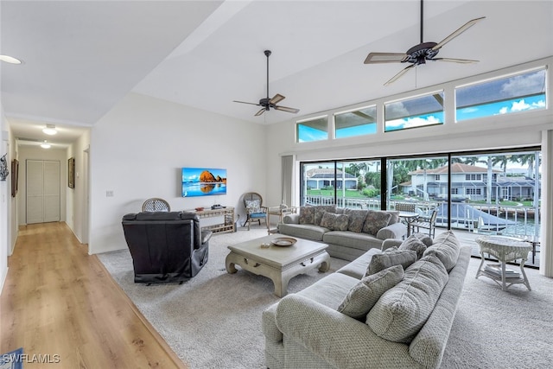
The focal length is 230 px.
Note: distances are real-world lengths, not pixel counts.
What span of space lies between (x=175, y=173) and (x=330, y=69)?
13.0 ft

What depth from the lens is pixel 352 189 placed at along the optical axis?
6.06m

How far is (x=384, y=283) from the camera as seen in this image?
1412 mm

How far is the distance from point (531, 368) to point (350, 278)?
138cm

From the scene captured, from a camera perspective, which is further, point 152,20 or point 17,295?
point 17,295

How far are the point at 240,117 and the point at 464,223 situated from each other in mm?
5812

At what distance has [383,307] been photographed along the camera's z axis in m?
1.19

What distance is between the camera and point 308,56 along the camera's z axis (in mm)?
3850

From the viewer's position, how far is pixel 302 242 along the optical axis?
3.55 m

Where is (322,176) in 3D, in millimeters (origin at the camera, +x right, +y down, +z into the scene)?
(1316, -221, 6625)

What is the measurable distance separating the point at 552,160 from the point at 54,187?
11590 millimetres

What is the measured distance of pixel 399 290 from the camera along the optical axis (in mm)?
1316

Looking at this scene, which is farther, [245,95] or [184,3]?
[245,95]

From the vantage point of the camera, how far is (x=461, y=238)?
4719mm

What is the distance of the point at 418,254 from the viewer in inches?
83.4

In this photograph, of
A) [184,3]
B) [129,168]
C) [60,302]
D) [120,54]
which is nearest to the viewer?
[184,3]

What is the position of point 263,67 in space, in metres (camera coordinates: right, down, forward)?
(-0.23, -2.13, 4.24)

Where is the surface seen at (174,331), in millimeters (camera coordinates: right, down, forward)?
(-922, 1334, 2113)

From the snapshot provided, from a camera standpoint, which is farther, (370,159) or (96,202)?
(370,159)

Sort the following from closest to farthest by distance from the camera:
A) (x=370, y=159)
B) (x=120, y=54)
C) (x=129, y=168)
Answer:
1. (x=120, y=54)
2. (x=129, y=168)
3. (x=370, y=159)

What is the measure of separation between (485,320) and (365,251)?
1.60 m

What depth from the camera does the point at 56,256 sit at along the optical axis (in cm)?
413

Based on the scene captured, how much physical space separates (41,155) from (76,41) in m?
7.74
